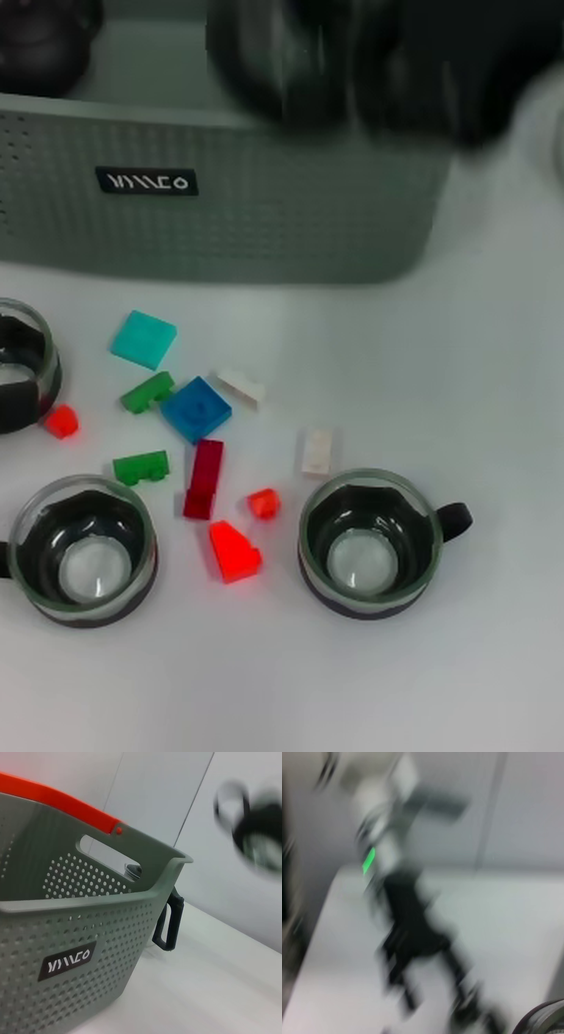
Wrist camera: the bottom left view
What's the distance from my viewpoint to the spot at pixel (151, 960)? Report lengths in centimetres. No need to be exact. 57 centimetres
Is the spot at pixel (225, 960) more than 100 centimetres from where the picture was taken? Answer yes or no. No
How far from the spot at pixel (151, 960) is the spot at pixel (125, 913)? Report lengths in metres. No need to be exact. 0.26 metres
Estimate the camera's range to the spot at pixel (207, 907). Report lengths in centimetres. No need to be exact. 97 centimetres
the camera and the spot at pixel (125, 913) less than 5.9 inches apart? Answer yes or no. No
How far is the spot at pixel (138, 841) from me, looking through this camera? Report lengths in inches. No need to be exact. 18 inches
